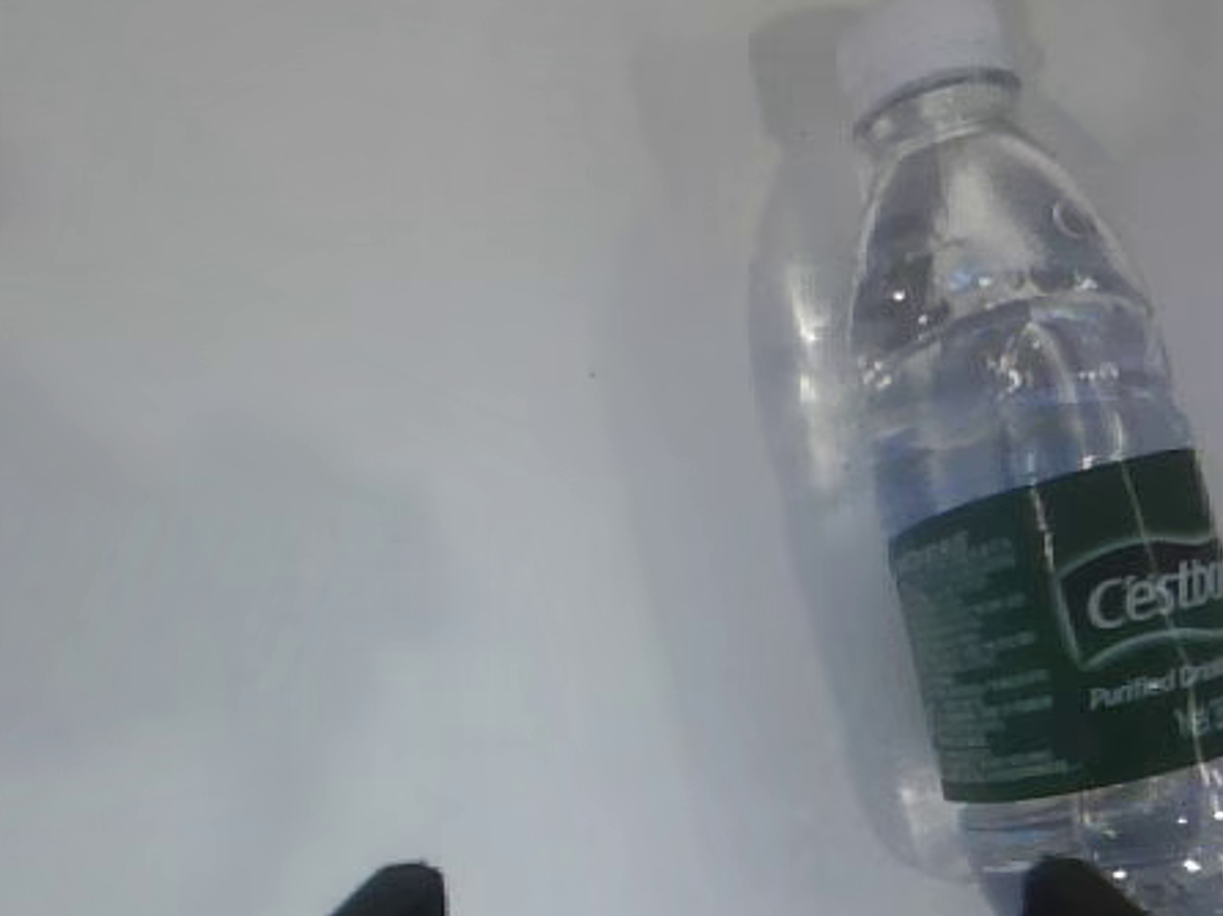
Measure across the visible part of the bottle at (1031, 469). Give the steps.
True size ≈ 5.5 cm
Opposite edges: (882, 514), (1184, 424)
Size in the image = √((1184 − 882)² + (514 − 424)²) = 315 px
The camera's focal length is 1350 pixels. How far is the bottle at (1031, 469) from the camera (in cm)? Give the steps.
Depth = focal length × true size ÷ size in the image = 1350 × 5.5 ÷ 315 = 23.6 cm
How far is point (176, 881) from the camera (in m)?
0.288
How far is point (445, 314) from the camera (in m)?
0.292
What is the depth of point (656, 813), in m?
0.288
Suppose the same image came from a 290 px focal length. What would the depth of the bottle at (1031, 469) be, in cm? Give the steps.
Depth = focal length × true size ÷ size in the image = 290 × 5.5 ÷ 315 = 5.1 cm
